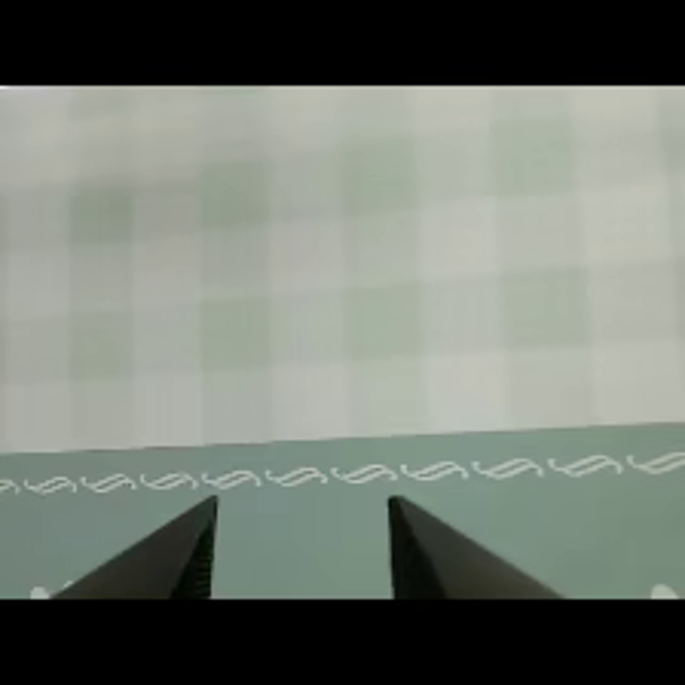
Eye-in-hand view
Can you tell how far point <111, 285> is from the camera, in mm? approx. 391 millimetres
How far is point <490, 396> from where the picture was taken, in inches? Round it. approx. 13 inches
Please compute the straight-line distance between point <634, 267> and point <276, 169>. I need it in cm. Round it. approx. 19 centimetres
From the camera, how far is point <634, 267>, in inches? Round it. approx. 13 inches
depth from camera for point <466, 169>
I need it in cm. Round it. approx. 35 centimetres
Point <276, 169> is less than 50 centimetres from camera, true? yep
